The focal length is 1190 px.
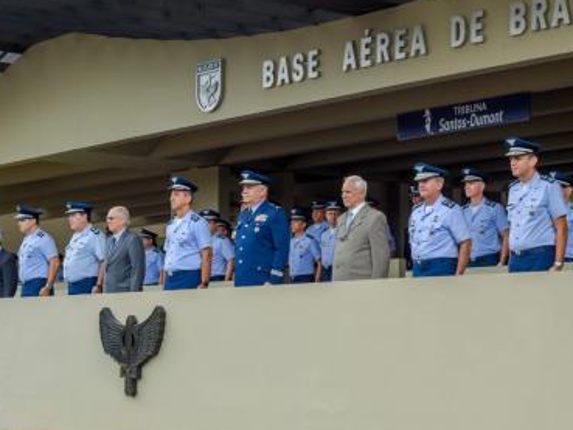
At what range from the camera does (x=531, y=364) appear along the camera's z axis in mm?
7789

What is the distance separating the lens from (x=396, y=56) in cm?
1397

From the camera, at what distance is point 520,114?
14113mm

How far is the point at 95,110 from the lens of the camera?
1929cm

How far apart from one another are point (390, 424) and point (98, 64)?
11746mm

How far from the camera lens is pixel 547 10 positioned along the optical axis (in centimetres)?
1213

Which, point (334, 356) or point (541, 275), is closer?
point (541, 275)

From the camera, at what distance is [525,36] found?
40.6 feet

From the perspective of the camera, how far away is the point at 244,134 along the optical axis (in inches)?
728

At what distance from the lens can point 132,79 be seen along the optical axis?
18.6 m

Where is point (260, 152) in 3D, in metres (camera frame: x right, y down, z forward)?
(-0.44, -1.05, 20.18)

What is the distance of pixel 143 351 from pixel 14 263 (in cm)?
379

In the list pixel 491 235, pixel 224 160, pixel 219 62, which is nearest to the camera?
pixel 491 235

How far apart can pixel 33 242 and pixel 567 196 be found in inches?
235

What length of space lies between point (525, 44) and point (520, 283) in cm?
509

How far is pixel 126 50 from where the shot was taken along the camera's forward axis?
61.0ft

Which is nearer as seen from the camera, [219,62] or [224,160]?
[219,62]

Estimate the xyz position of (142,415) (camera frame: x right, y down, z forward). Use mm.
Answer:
(-1361, 1891, 11243)

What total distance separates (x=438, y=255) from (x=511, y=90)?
545 centimetres

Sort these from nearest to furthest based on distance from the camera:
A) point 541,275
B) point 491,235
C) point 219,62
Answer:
point 541,275, point 491,235, point 219,62

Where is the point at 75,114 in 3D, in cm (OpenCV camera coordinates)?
(-346, -165, 1980)

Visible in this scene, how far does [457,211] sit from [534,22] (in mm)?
3765

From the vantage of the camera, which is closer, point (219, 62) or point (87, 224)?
point (87, 224)
